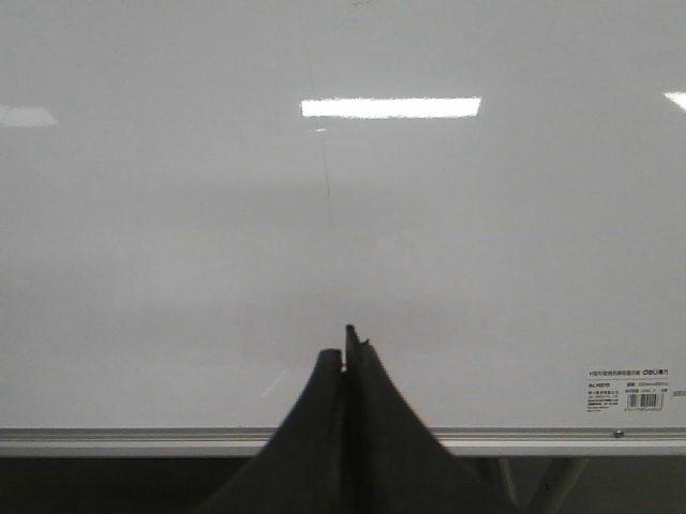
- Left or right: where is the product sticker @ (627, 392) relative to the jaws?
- Right
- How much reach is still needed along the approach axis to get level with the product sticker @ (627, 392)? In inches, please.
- 6.6 inches
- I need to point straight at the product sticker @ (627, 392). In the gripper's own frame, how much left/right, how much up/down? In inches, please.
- Right by 6.5 inches and down by 4.8 inches
